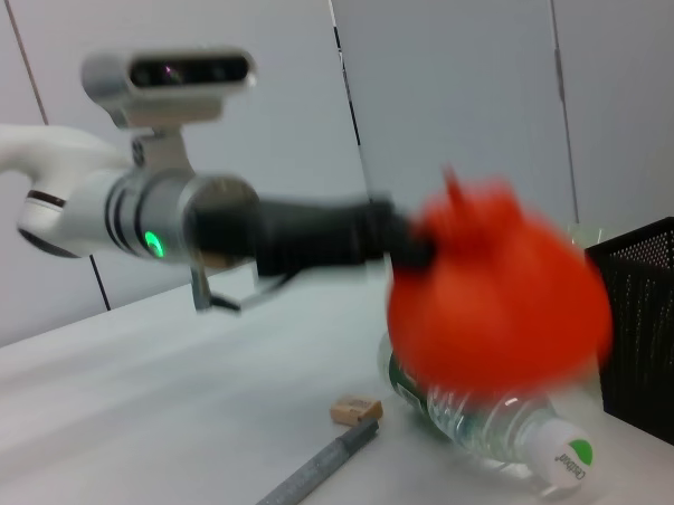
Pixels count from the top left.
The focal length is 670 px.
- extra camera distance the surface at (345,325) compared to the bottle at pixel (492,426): 28 cm.
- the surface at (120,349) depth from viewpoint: 74 cm.
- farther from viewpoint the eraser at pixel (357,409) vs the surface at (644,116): The surface at (644,116).
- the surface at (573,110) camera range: 63 cm.
